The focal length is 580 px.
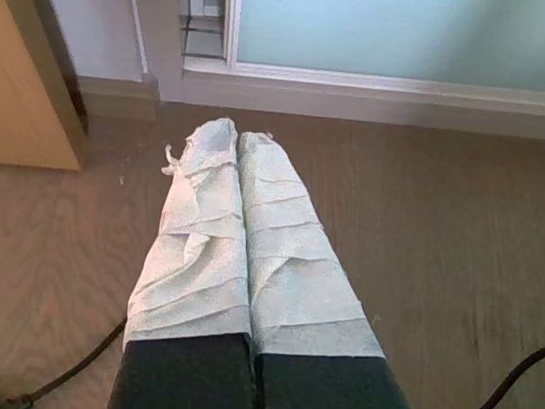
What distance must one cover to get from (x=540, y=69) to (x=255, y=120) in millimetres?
343

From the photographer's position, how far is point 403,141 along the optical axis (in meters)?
0.794

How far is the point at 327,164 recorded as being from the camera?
2.520 ft

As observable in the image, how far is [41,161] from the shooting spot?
709mm

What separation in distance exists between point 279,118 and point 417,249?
0.238 m

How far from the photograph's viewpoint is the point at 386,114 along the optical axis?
0.784m

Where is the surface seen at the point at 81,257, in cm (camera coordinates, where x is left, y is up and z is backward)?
(23.5, -6.5, -69.1)

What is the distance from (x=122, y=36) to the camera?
66.7cm

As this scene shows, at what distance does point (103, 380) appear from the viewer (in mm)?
642

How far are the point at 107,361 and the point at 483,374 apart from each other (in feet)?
1.378

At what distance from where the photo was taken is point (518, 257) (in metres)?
0.754

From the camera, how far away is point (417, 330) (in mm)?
704

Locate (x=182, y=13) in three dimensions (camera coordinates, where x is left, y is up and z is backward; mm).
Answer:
(104, 220, -650)

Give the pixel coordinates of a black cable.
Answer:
[516, 376]

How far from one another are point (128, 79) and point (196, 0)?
14.0cm
